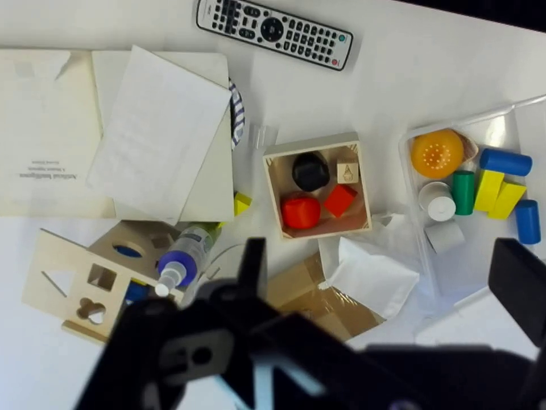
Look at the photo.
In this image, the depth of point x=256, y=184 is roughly 0.658 metres.
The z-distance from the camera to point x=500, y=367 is 0.087 metres.
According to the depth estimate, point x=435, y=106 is 0.581 metres from the camera.
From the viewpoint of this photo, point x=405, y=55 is 0.562 metres away.
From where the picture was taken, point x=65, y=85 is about 0.581 metres away.
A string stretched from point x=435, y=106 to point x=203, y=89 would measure 0.323 metres.
